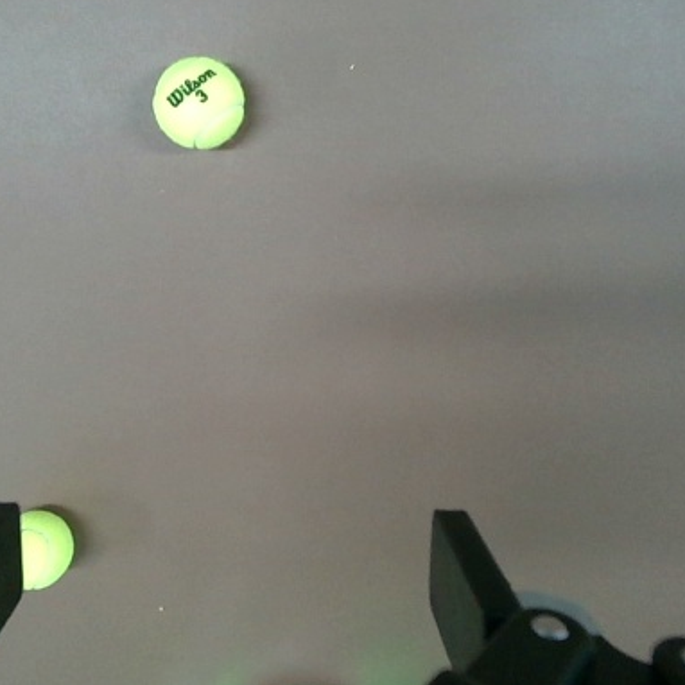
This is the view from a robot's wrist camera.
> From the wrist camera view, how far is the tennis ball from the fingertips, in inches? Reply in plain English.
Close to 15.4 inches.
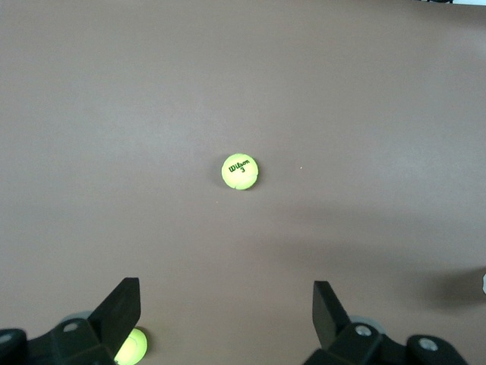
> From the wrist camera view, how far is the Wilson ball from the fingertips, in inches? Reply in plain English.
Close to 15.1 inches.
